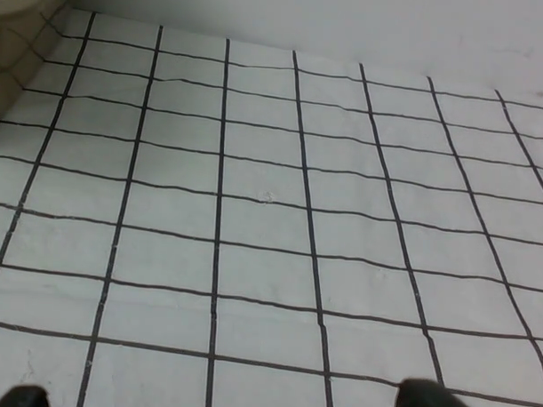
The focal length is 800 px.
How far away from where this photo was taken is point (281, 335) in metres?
0.345

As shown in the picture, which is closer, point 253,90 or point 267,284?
point 267,284

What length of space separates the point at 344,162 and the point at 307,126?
1.60 inches

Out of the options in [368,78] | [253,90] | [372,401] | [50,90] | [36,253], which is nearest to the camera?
[372,401]

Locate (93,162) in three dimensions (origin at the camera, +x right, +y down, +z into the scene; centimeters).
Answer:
(-9.5, -2.2, 42.4)

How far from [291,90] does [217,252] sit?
0.617 ft

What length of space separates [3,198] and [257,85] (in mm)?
208

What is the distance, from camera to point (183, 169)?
1.429 ft

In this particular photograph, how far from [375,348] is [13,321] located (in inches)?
6.04

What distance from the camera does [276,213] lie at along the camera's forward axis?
1.377 ft

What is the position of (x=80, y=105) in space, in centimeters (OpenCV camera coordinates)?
(-11.3, -5.8, 47.0)

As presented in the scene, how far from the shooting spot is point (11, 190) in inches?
15.27

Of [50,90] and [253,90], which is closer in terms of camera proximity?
[50,90]

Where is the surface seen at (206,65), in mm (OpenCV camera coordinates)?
(-44, -93, 544)

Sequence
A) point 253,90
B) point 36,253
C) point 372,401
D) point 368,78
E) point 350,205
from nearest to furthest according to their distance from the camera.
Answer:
point 372,401 < point 36,253 < point 350,205 < point 253,90 < point 368,78

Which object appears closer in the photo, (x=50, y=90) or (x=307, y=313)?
(x=307, y=313)

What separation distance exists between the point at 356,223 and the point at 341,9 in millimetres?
204

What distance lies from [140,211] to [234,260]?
0.055m

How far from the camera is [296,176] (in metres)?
0.454

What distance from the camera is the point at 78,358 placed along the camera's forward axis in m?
0.309

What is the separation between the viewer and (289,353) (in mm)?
338

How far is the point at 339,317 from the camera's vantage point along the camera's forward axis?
36.3 cm

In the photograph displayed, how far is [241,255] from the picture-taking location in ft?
1.263
